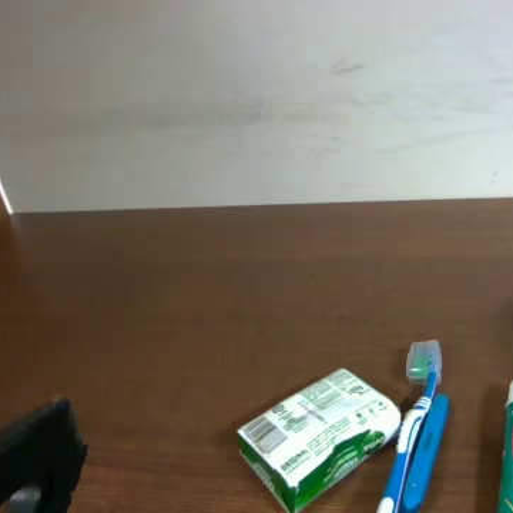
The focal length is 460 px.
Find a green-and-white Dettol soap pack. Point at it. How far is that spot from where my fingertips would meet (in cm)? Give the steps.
Where the fingertips would meet: at (303, 421), depth: about 9.5 cm
Green-and-white Dettol soap pack: at (314, 436), depth: about 25.8 cm
Ahead = object depth - fingertip depth = 25.8 - 9.5 = 16.3 cm
Right of the fingertips: about 0.4 cm
Down from the fingertips: about 6.6 cm
Total distance = sqrt(ahead^2 + right^2 + down^2) = sqrt(16.3^2 + 0.4^2 + 6.6^2) = 17.6 cm
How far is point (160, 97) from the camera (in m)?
0.596
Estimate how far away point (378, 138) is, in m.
0.586
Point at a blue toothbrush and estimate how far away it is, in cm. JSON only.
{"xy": [425, 356], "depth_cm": 33.3}
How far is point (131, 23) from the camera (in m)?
0.557
